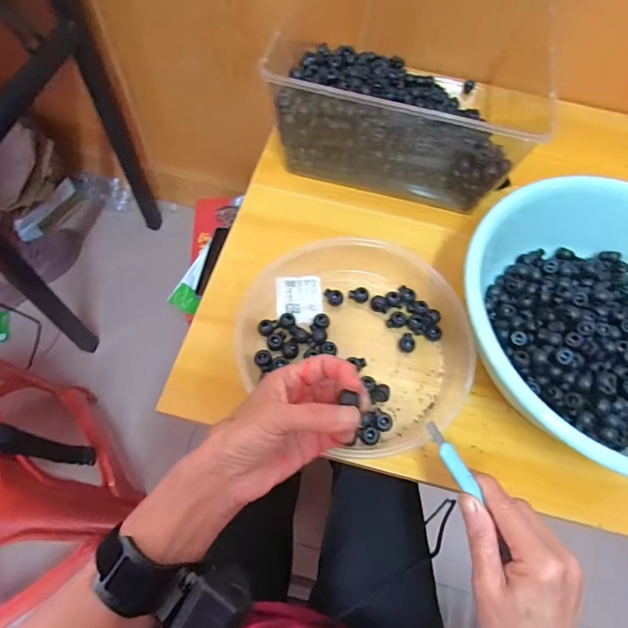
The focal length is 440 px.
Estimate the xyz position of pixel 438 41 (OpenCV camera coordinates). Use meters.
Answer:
(0.187, -0.408, 0.658)

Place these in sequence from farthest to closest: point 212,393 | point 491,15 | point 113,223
1. point 113,223
2. point 491,15
3. point 212,393

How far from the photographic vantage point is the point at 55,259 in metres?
1.04

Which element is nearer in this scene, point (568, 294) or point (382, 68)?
point (568, 294)

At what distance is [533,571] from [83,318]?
3.341 ft

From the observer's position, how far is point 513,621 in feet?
0.90

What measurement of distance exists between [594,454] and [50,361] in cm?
95.7

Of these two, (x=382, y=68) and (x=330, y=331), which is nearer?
(x=330, y=331)

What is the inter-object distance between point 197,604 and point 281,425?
0.11 m

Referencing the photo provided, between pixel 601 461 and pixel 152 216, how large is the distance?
1.07 metres

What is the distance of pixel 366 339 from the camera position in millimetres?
464

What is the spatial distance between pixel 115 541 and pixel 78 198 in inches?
42.86

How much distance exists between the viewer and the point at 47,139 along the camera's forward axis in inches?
39.67

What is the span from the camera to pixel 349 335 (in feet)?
1.52

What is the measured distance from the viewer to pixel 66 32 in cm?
68.8

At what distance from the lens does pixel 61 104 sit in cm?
98.8

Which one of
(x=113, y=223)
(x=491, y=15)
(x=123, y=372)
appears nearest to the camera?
(x=491, y=15)

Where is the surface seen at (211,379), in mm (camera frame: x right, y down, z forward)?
(-108, 69, 462)

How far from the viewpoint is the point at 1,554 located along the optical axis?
2.792 feet

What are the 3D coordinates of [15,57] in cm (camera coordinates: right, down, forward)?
(-41.6, -35.8, 61.2)

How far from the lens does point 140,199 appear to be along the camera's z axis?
3.539 ft

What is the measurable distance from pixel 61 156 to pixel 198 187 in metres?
0.32

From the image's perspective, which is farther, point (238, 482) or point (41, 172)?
point (41, 172)
